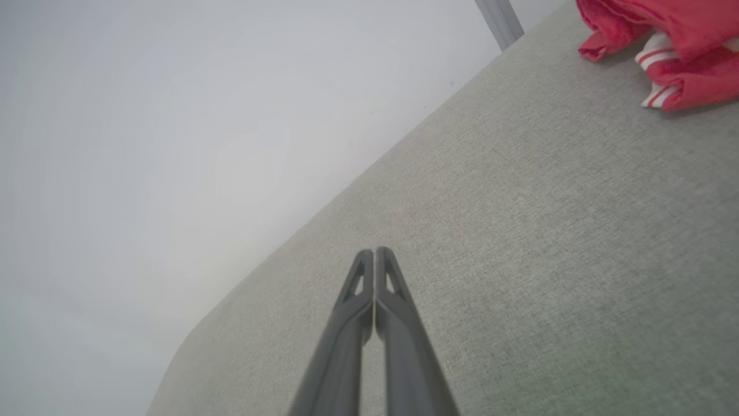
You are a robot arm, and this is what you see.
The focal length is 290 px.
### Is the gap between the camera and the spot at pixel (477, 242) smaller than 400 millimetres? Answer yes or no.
Yes

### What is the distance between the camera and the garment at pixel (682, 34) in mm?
About 148 millimetres

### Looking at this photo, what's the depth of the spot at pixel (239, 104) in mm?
About 549 millimetres

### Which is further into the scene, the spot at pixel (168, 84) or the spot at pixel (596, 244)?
The spot at pixel (168, 84)

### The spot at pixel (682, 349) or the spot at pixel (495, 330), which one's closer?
The spot at pixel (682, 349)

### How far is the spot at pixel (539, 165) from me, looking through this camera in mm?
About 206 millimetres

